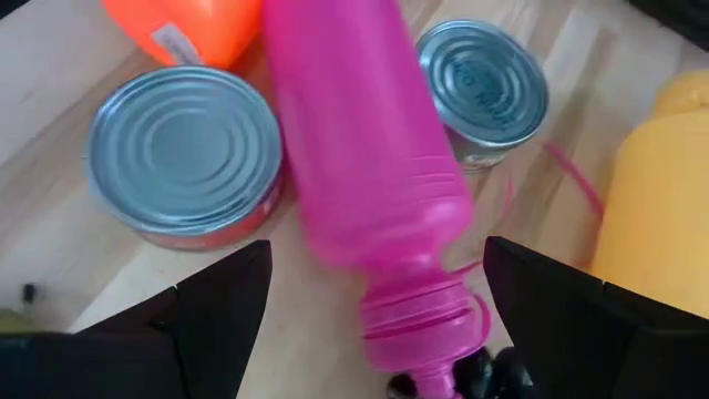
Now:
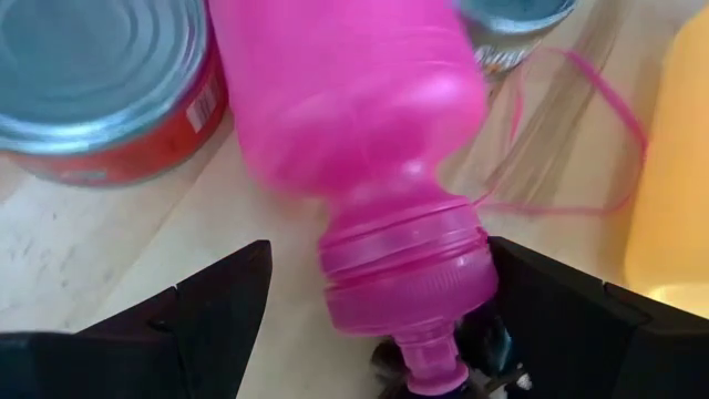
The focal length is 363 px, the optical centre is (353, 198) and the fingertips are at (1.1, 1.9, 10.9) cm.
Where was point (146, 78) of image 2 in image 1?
[238, 183]
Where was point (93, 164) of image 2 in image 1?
[195, 240]
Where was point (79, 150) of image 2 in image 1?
[188, 232]
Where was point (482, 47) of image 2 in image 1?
[471, 155]
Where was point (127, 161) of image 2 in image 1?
[218, 238]
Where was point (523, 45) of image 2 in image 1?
[503, 153]
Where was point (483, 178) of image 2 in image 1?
[474, 249]
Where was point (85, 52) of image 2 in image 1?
[195, 165]
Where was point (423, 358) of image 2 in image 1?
[430, 388]
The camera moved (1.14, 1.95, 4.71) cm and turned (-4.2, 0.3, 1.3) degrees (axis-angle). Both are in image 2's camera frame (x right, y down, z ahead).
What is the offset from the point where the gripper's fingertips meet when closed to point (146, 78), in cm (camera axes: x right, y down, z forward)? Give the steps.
Same point in image 1: (238, 183)
Lens distortion: small
Without the rotation = (238, 183) rotated by (4.2, -0.3, -1.3) degrees = (235, 159)
Parallax in x = 235 - 146 = 89 px
Pixels from centre = 235 - 353 = -118 px
Depth = (focal length * move right - pixels from centre * move ahead) / parallax = (363 * 1.14 - (-118) * 4.71) / 89 = (413.82 - (-555.78)) / 89 = 969.6 / 89 = 10.9 cm
Right of the camera = (x - centre x) * depth / focal length = (146 - 353) * 10.9 / 363 = -6.2 cm
Down from the camera = (y - centre y) * depth / focal length = (78 - 198) * 10.9 / 363 = -3.6 cm
Offset = (right, down, depth) - fingertips = (-6.2, -3.6, 10.9) - (1.1, 1.9, 10.9) = (-7.3, -5.5, 0.0) cm
Would closing now pinch that exact spot? no
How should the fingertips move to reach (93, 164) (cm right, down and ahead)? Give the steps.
Same point in image 1: (195, 240)
Lens distortion: small
Without the rotation = (195, 240) rotated by (4.2, -0.3, -1.3) degrees = (194, 217)
Parallax in x = 194 - 93 = 101 px
Pixels from centre = 194 - 353 = -159 px
Depth = (focal length * move right - pixels from centre * move ahead) / parallax = (363 * 1.14 - (-159) * 4.71) / 101 = (413.82 - (-748.89)) / 101 = 1162.71 / 101 = 11.5 cm
Right of the camera = (x - centre x) * depth / focal length = (93 - 353) * 11.5 / 363 = -8.2 cm
Down from the camera = (y - centre y) * depth / focal length = (164 - 198) * 11.5 / 363 = -1.1 cm
Offset = (right, down, depth) - fingertips = (-8.2, -1.1, 11.5) - (1.1, 1.9, 10.9) = (-9.3, -3.0, 0.6) cm
Would closing now pinch that exact spot? no
